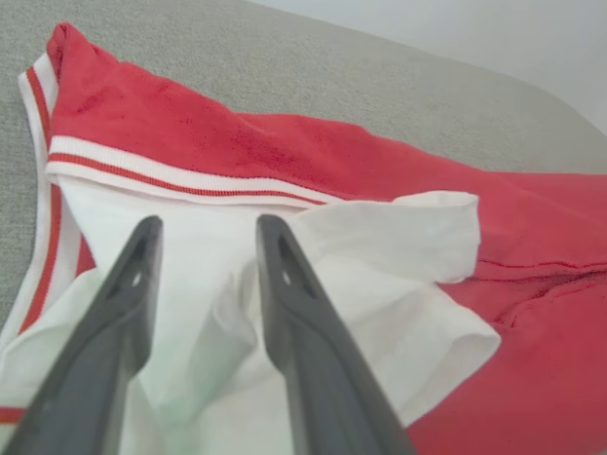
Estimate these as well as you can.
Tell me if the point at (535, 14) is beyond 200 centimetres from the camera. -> No
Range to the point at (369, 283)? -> I'd estimate 16.5 centimetres.
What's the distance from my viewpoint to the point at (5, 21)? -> It's 20.6 centimetres away.
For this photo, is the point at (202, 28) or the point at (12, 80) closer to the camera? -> The point at (12, 80) is the nearer one.
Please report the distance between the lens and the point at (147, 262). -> Maybe 8.8 centimetres.
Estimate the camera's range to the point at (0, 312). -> Roughly 12.7 centimetres.
